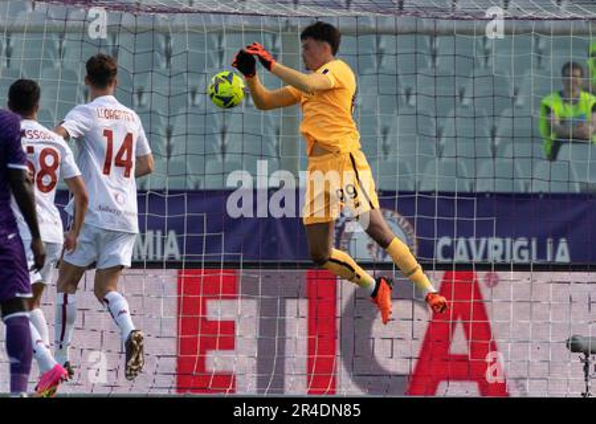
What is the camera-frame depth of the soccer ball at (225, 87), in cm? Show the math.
Opposite edges: (225, 70), (225, 108)
True span parallel to the image plane: about 25.6 cm
Span in pixels = 108 - 70 = 38 px
Focal length: about 2760 px
Distance from the camera = focal length * true span / span in pixels = 2760 * 25.6 / 38 = 1859.4 cm
